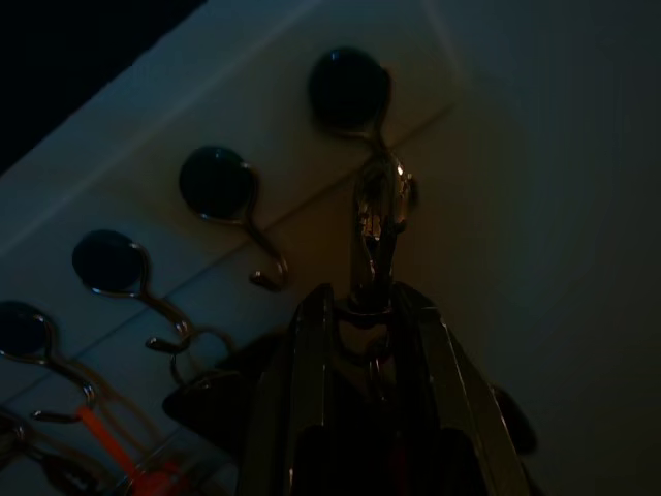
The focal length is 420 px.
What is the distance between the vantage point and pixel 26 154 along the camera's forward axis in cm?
11.1

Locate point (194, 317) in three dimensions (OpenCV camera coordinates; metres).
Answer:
(-0.044, 0.022, 0.134)

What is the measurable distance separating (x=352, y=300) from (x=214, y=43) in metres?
0.072

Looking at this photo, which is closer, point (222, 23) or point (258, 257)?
point (222, 23)

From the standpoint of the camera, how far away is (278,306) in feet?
0.433

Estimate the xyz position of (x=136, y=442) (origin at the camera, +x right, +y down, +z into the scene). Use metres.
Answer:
(-0.077, 0.076, 0.162)

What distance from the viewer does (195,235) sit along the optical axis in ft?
0.398

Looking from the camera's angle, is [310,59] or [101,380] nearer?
[310,59]

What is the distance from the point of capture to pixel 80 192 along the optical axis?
0.115 m

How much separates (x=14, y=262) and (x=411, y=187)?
11.9 centimetres

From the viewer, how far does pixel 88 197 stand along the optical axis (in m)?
0.115

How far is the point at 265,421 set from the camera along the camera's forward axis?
71 mm

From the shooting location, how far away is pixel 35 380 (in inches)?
5.64

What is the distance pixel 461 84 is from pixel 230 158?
6.4cm

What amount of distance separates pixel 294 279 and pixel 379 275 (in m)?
0.035

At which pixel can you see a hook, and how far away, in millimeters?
(349, 91), 106 millimeters

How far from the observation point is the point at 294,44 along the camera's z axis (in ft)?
0.334

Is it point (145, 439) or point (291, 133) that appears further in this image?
point (145, 439)
